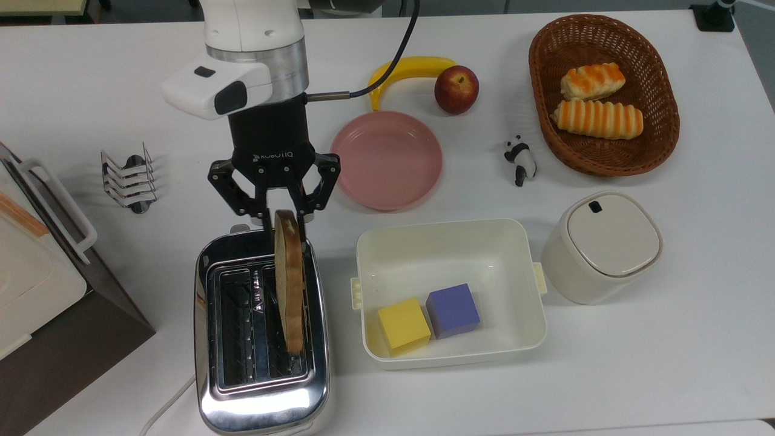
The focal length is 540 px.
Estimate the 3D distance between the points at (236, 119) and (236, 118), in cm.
0.1
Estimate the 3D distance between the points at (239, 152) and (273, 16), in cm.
14.9
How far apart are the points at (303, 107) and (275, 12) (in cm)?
9.8
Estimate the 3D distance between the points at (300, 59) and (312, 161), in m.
0.111
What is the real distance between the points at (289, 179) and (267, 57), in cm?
13.7
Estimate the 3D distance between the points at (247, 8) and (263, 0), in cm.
1.4
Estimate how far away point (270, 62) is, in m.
0.459
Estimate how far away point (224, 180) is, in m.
0.554
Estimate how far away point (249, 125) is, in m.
0.496
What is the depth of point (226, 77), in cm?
44.6
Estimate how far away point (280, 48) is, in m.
0.458
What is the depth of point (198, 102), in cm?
43.4
